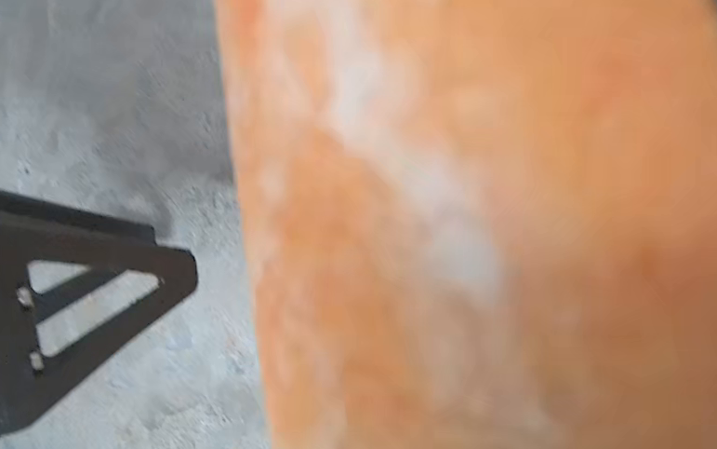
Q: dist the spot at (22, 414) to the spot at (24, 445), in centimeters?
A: 26.2 cm
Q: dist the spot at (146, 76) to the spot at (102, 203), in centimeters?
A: 8.0 cm
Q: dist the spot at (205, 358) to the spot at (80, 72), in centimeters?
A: 17.7 cm
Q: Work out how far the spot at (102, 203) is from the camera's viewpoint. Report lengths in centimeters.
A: 37.7 cm
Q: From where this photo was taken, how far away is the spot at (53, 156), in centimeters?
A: 40.1 cm
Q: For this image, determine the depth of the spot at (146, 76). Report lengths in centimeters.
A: 34.3 cm
